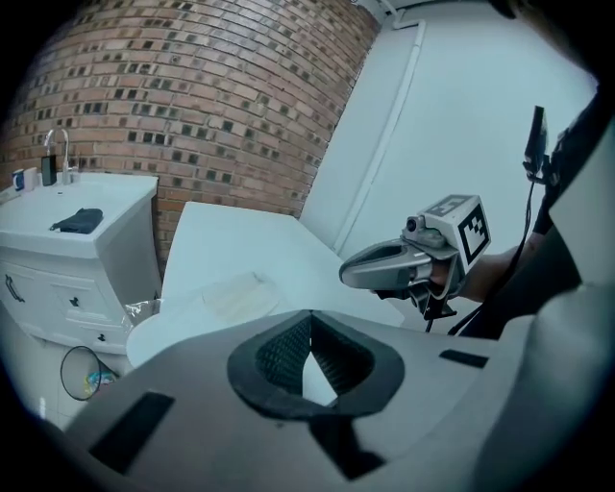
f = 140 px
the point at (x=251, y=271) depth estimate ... 14 inches
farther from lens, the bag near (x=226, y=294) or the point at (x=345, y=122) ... The point at (x=345, y=122)
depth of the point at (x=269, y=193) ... 32 inches
